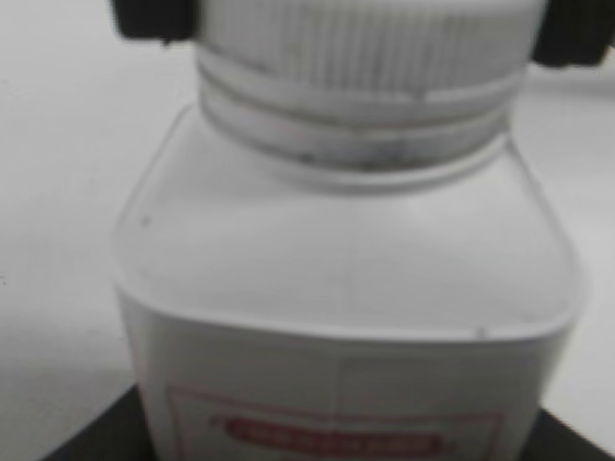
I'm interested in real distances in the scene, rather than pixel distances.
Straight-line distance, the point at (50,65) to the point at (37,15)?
Approximately 0.087 m

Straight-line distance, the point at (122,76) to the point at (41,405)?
Approximately 0.206 m

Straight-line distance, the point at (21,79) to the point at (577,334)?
Approximately 0.285 m

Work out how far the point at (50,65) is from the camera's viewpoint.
Approximately 0.301 m

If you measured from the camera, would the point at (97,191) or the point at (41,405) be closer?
The point at (41,405)

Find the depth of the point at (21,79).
Approximately 0.285 m

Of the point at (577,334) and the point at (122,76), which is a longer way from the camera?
The point at (122,76)

